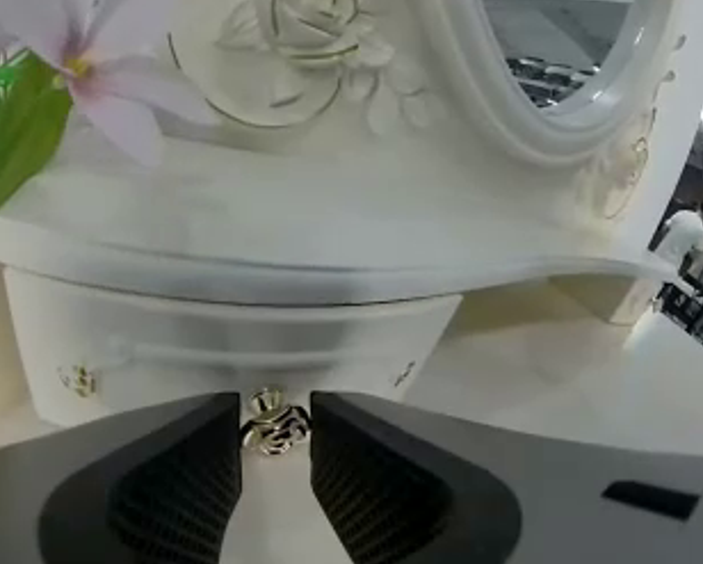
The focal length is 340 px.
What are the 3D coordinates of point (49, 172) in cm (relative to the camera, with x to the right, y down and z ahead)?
(-11.0, -3.7, 9.2)

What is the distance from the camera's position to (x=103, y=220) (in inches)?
3.33

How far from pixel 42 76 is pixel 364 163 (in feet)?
0.68

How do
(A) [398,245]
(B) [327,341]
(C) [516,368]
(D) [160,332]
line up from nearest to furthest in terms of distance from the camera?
(D) [160,332], (B) [327,341], (A) [398,245], (C) [516,368]

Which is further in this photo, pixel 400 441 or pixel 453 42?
pixel 453 42

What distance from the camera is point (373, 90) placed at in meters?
0.21

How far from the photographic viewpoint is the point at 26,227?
6.7 centimetres

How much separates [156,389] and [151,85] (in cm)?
10.1

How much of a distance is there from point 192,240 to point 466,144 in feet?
0.84

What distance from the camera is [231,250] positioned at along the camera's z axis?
95 millimetres

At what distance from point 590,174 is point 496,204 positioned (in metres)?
0.18

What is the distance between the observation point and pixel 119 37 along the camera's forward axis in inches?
2.49

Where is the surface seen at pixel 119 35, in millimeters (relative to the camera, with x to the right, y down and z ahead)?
(-60, -64, 63)

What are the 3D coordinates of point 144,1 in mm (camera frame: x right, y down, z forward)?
(-54, -76, 63)

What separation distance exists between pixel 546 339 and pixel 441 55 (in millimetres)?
277

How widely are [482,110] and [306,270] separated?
0.765 ft

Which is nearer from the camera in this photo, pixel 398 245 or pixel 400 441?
pixel 400 441

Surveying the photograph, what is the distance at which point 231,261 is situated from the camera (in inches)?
3.63

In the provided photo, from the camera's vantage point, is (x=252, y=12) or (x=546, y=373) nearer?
(x=252, y=12)

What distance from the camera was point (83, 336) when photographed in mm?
86

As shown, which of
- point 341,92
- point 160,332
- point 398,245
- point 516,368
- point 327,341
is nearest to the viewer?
point 160,332

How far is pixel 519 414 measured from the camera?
236mm

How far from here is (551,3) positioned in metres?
2.80
